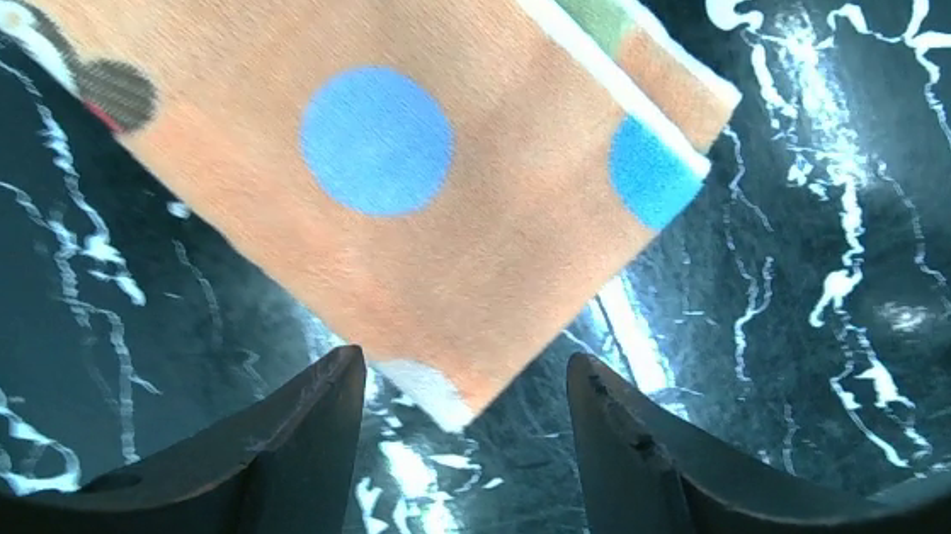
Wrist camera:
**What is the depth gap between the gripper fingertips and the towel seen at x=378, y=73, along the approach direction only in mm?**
90

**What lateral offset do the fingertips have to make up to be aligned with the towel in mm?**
left 26

